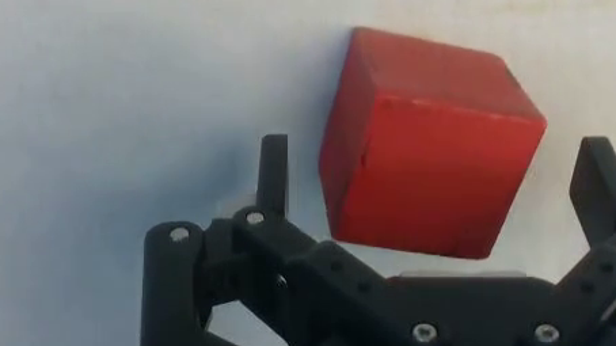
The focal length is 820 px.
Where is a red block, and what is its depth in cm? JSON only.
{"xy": [434, 132], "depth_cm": 22.3}
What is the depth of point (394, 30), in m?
0.260
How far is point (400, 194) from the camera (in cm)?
23.3
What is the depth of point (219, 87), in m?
0.265
